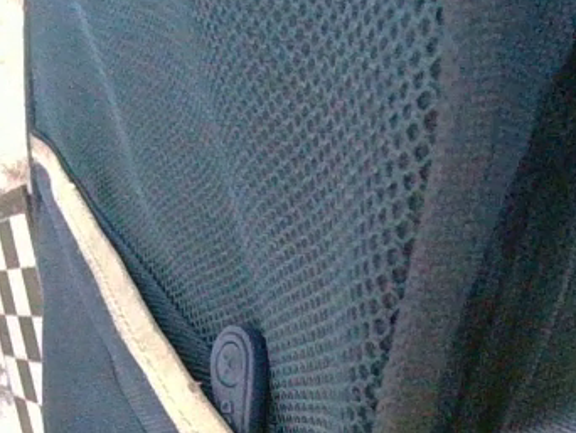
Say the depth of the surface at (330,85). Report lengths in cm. Approximately 7.9 cm.
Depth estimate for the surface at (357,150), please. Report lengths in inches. Approximately 3.0 in.
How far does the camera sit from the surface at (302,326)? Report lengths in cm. Approximately 9.2 cm.
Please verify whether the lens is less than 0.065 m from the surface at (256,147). No.
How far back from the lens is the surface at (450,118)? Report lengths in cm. Approximately 6.7 cm.
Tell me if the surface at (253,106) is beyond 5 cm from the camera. Yes.
